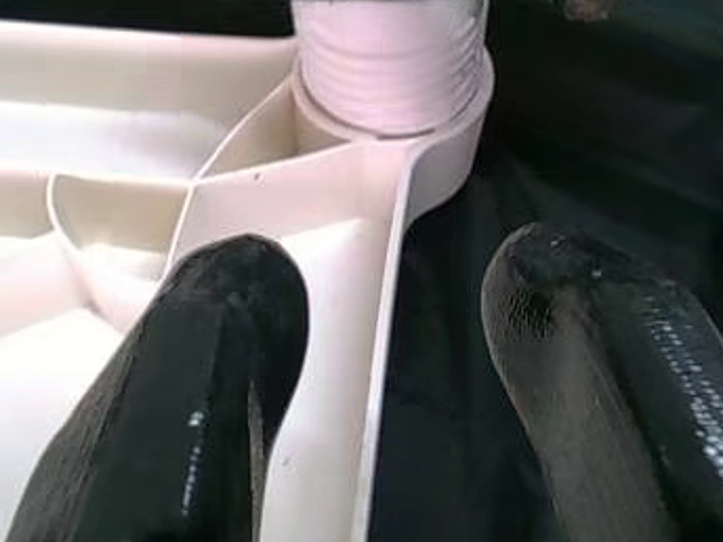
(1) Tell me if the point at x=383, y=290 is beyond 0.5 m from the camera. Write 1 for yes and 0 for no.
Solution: 0
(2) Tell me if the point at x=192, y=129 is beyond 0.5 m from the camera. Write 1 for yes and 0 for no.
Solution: 0
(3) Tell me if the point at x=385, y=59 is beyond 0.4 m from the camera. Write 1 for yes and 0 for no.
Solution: 0
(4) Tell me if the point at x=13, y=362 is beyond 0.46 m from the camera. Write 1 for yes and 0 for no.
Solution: 0
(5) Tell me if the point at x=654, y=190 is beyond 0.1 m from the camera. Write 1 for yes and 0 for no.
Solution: 1
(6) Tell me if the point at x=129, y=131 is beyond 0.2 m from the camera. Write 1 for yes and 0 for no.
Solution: 1
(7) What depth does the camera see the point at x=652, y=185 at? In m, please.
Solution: About 0.23 m.
